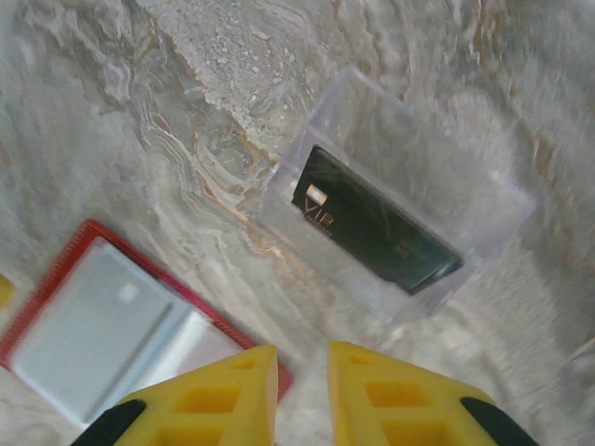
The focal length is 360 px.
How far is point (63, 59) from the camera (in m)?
0.239
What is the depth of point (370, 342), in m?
0.212
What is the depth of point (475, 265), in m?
0.212
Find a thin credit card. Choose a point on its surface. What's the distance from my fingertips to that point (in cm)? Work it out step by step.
Where the fingertips would meet: at (302, 360), depth ≈ 9.3 cm
Thin credit card: at (337, 202), depth ≈ 18.6 cm
Ahead = object depth − fingertip depth = 18.6 − 9.3 = 9.3 cm
Right of the fingertips ≈ 1.9 cm
Down from the fingertips ≈ -4.6 cm
Total distance = √(ahead² + right² + down²) = √(9.3² + 1.9² + (-4.6)²) = 10.5 cm
